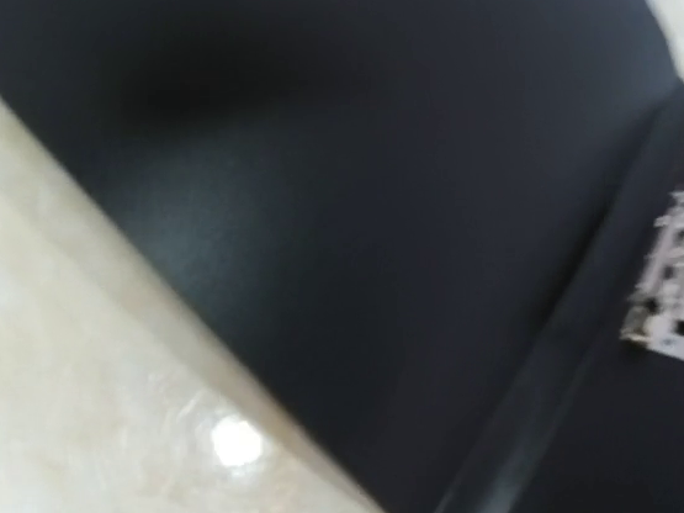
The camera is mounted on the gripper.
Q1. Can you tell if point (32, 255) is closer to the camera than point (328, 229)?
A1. Yes

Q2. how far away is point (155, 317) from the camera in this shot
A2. 167 millimeters

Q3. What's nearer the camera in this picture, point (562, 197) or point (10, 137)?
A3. Point (10, 137)

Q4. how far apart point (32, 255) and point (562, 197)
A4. 194 millimeters

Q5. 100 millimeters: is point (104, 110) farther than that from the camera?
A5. Yes

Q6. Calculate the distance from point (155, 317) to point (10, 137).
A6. 70 millimeters

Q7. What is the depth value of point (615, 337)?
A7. 223 millimeters

